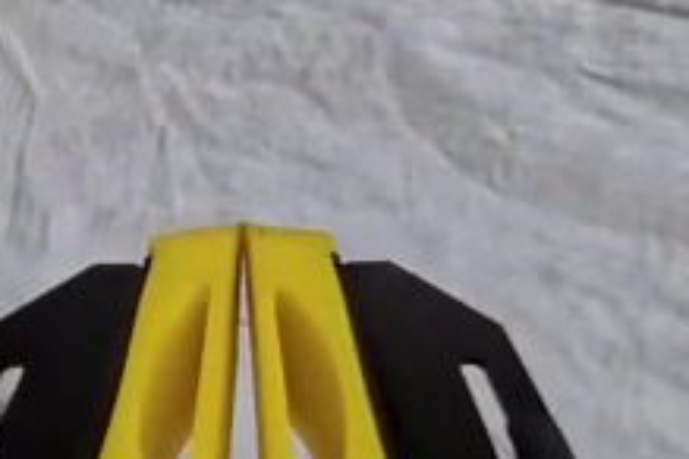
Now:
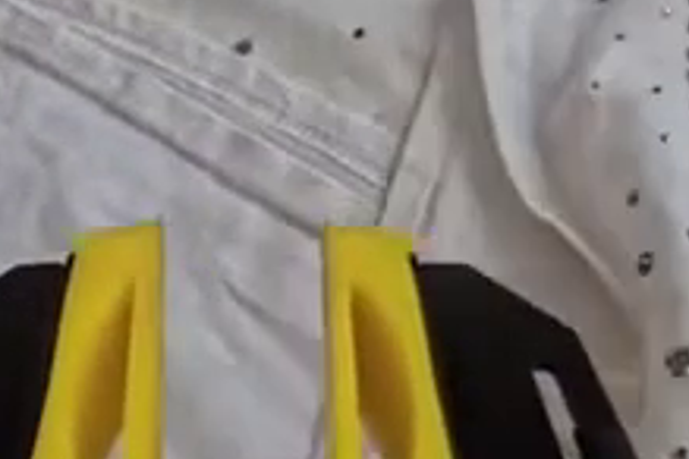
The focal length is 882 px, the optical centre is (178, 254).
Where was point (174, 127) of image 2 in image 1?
out of view
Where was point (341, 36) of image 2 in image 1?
out of view
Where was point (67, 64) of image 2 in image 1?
out of view
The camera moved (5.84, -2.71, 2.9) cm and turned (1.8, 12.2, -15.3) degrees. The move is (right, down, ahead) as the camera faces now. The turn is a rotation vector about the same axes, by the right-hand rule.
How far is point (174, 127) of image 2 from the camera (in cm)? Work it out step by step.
Same point in image 1: out of view, so can't triangulate
Estimated depth ~ 24.9 cm
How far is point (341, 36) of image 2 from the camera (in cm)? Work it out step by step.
Same point in image 1: out of view, so can't triangulate
Estimated depth ~ 24.2 cm
